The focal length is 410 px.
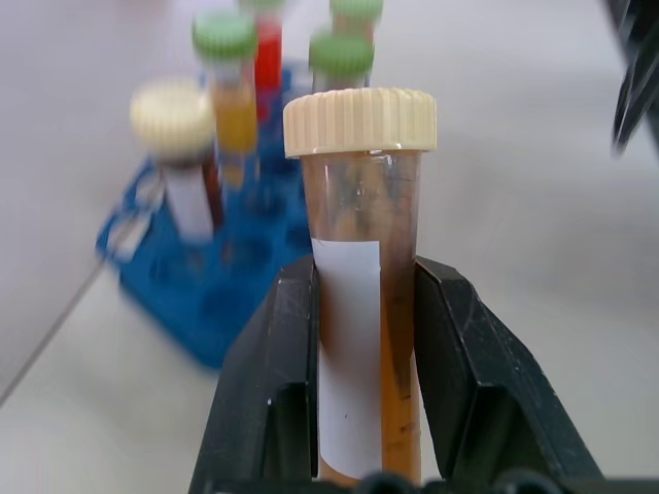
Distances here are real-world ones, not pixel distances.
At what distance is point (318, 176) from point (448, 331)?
4.0 cm

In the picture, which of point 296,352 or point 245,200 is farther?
point 245,200

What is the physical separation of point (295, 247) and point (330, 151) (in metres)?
0.158

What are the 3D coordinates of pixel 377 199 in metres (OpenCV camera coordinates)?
(0.010, -0.010, 0.081)

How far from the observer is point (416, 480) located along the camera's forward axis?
0.099 m

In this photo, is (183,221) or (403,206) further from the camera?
(183,221)

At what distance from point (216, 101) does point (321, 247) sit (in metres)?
0.194

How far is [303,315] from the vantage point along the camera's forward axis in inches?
2.82

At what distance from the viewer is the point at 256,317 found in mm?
76

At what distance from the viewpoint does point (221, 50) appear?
21.7cm

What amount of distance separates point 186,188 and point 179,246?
0.043m

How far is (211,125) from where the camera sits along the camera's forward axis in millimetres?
186

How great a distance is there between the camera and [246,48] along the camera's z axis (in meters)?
0.219

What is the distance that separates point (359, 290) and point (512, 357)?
0.032 m

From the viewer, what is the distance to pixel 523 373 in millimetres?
62

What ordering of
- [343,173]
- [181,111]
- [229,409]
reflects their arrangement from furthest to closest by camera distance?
[181,111]
[343,173]
[229,409]

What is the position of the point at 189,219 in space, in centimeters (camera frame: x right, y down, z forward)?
(-7.9, -1.6, 22.9)

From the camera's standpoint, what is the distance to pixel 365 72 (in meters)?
0.227

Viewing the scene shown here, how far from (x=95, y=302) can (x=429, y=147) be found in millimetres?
234

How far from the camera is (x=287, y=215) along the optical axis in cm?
25.1

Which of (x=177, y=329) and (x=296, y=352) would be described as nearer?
(x=296, y=352)

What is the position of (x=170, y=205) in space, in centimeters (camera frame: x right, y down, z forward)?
(-8.8, -2.4, 22.5)

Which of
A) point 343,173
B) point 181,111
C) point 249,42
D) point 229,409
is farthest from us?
point 249,42
